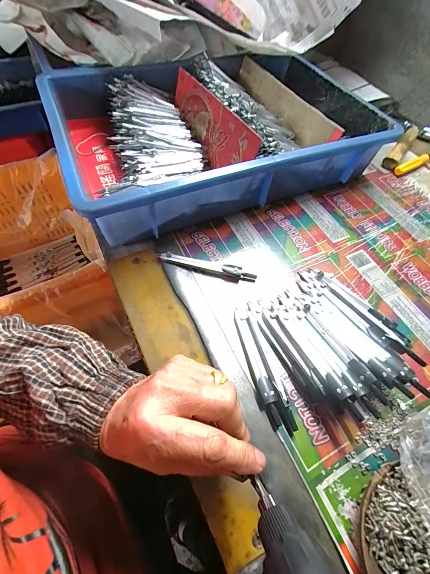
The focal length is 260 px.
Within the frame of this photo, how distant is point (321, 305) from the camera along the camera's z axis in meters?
0.278

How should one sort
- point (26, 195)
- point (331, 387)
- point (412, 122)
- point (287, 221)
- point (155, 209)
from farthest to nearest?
1. point (26, 195)
2. point (412, 122)
3. point (287, 221)
4. point (155, 209)
5. point (331, 387)

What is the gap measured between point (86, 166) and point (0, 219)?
368mm

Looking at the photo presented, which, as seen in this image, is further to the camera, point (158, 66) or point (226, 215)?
point (158, 66)

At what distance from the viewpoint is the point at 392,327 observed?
0.880 feet

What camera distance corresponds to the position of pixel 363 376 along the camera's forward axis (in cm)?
22.7

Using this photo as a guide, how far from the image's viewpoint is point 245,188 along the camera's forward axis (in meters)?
0.322

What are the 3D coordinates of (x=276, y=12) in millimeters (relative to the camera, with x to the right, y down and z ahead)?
(94, -420, 404)

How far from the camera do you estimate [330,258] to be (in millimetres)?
333

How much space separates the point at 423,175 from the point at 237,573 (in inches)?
22.01

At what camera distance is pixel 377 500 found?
193 mm

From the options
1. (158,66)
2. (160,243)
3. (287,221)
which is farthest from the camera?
(158,66)

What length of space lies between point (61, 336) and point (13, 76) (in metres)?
0.955

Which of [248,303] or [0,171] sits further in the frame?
[0,171]

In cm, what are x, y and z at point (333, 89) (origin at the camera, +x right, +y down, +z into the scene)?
(18.7, -31.1, 41.7)

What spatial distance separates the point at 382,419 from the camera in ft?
0.779

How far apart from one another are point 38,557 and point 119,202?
0.907 ft

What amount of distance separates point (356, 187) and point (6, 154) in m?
0.841

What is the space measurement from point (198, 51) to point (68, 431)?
1.736 ft

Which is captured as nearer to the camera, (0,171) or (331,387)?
(331,387)

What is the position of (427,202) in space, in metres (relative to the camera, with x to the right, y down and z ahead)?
(0.323, -0.129, 0.402)

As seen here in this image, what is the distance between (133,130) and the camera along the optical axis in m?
0.372

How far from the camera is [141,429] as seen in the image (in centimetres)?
15.2
